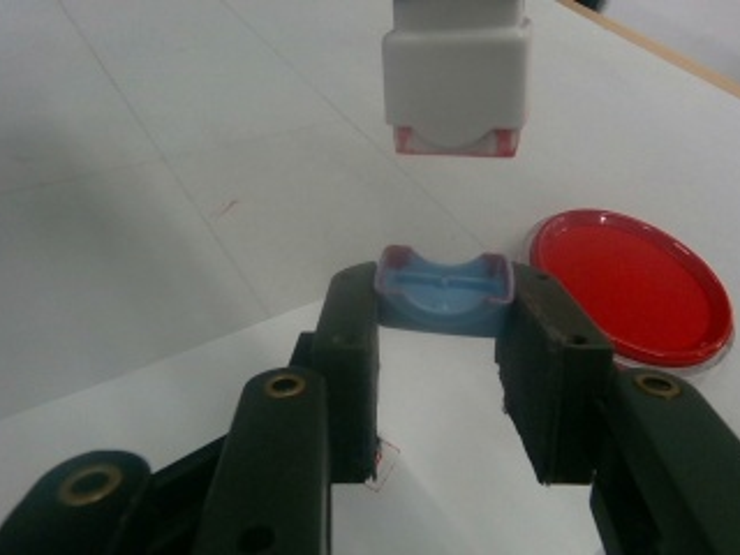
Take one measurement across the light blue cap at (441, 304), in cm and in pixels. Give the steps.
True span ≈ 1.1 cm
Endpoints: (440, 331), (445, 264)
Span in pixels = √((445 − 440)² + (331 − 264)²) = 67 px
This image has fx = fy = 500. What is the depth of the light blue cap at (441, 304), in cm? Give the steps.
Distance from the camera = focal length × true span / span in pixels = 500 × 1.1 / 67 = 8.2 cm
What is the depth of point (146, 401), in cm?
13.7
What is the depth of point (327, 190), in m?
0.212
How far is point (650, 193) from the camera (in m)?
0.256
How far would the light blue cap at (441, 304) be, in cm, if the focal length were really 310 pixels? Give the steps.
Distance from the camera = focal length × true span / span in pixels = 310 × 1.1 / 67 = 5.1 cm
